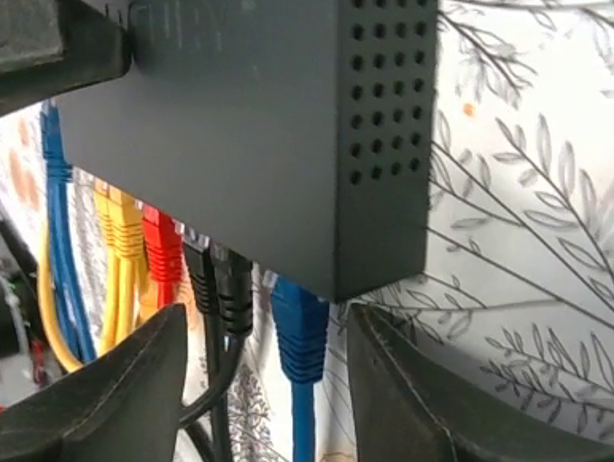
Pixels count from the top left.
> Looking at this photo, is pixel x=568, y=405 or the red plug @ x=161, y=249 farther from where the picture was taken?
The red plug @ x=161, y=249
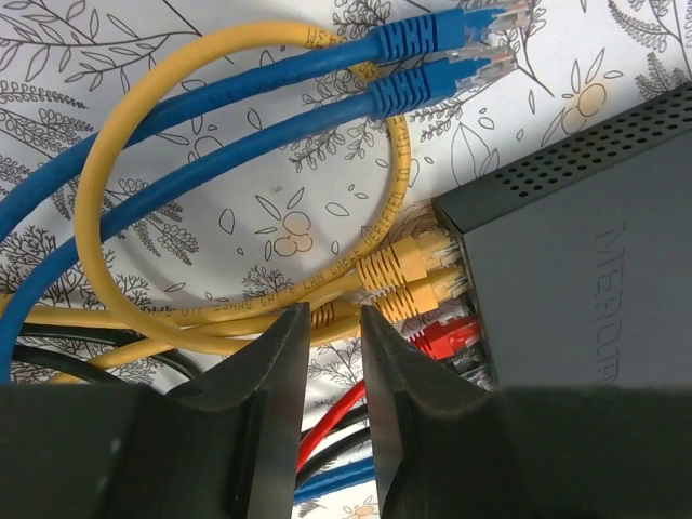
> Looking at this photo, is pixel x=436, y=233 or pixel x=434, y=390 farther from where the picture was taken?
Pixel x=436, y=233
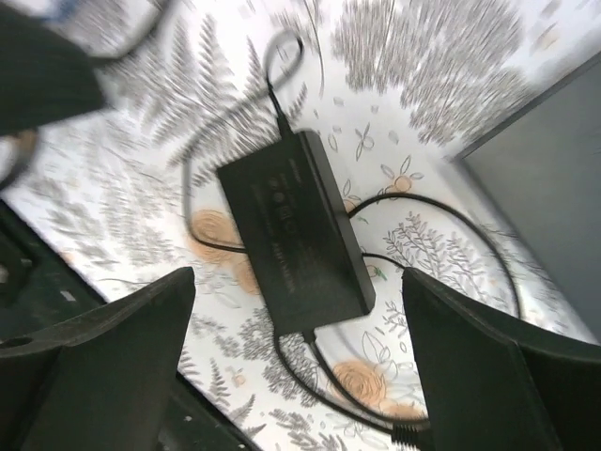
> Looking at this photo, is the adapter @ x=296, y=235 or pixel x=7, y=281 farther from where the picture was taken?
Pixel x=7, y=281
